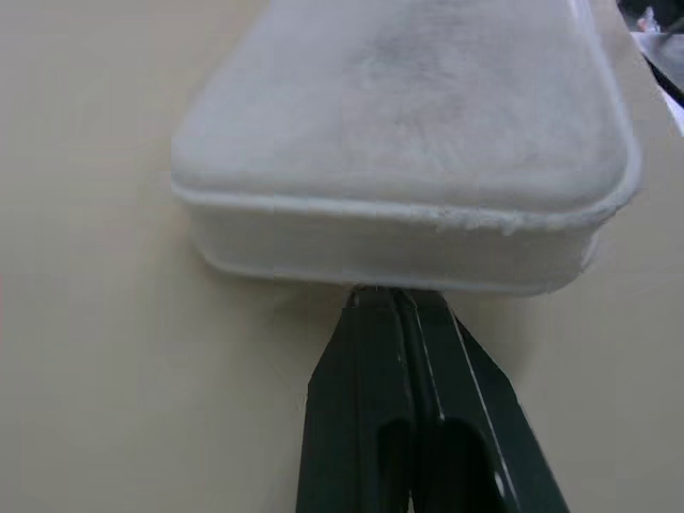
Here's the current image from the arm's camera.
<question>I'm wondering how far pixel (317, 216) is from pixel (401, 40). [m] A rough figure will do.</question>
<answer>0.06 m</answer>
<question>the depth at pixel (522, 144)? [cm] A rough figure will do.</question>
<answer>7 cm</answer>
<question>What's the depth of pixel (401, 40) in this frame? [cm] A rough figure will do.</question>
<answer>10 cm</answer>
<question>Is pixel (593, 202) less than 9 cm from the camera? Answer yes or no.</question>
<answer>yes</answer>
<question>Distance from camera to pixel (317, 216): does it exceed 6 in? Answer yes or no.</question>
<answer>no</answer>
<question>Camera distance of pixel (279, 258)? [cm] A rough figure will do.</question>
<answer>8 cm</answer>
